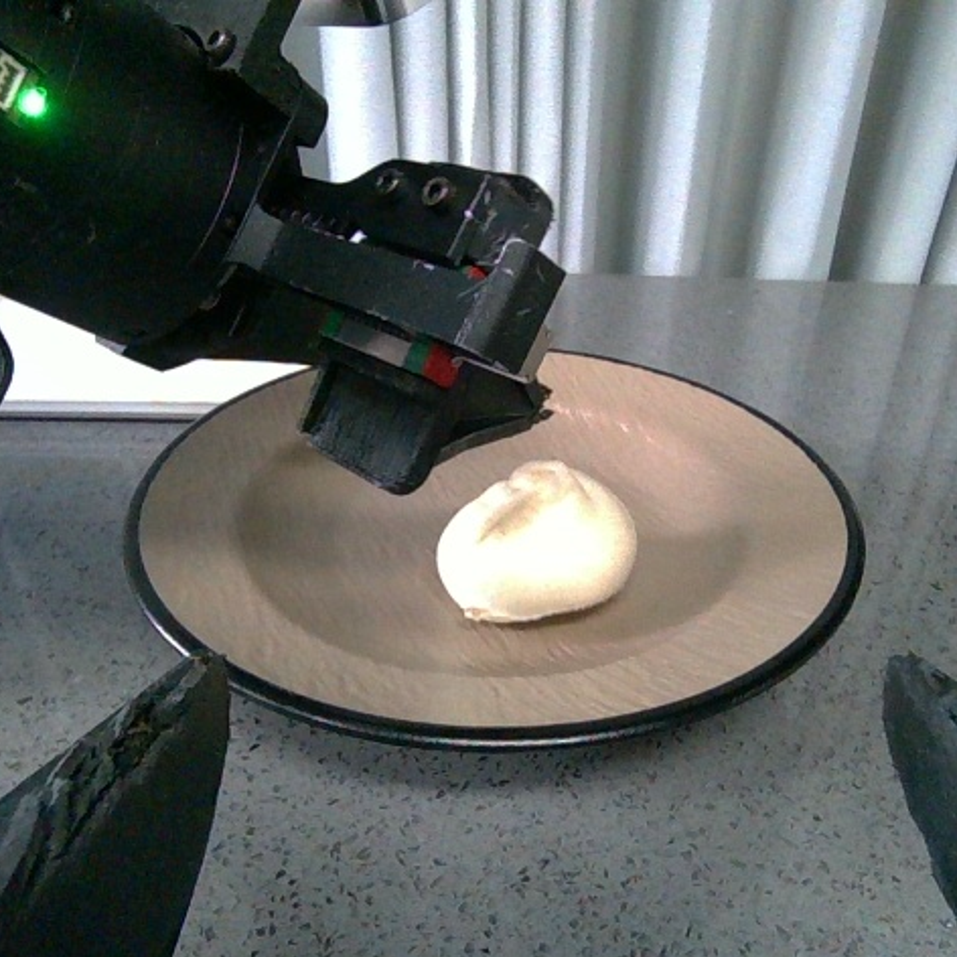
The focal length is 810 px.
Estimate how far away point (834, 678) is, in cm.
25.0
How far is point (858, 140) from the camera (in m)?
0.607
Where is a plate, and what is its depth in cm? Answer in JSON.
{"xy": [276, 562], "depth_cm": 26.0}
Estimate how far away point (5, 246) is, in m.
0.136
